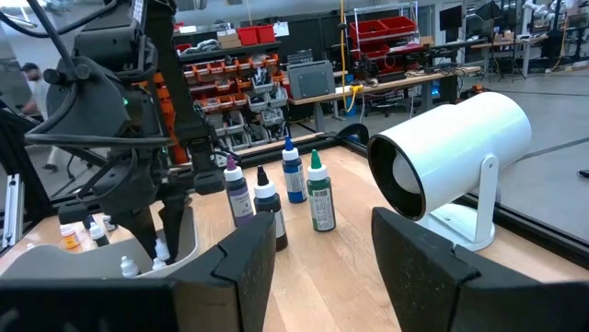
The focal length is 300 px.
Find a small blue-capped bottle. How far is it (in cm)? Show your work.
Position in the image: (291, 160)
Endpoints: (287, 136), (298, 202)
Span in pixels = √((298 − 287)² + (202 − 136)²) = 67 px
Physical span ≈ 12.0 cm
Depth = focal length × physical span ÷ span in pixels = 300 × 12.0 ÷ 67 = 53.7 cm
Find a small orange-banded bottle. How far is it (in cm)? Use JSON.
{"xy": [68, 231], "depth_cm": 53.5}
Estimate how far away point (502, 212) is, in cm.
38.0
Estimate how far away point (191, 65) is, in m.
2.222
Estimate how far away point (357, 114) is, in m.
3.563
